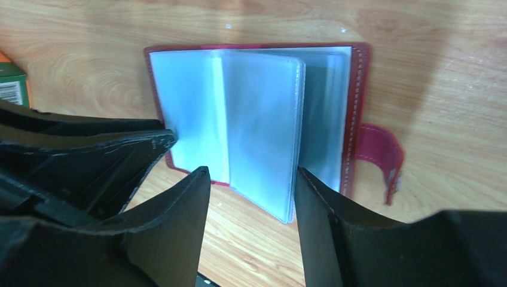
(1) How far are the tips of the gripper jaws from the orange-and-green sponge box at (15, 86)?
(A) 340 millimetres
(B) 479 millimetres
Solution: (A)
